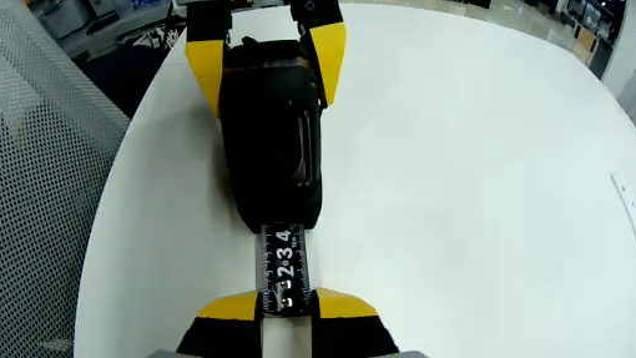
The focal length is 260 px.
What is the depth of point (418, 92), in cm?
22.8
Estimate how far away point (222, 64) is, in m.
0.13
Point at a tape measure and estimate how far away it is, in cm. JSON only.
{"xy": [282, 283], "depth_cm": 11.9}
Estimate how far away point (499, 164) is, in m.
0.17
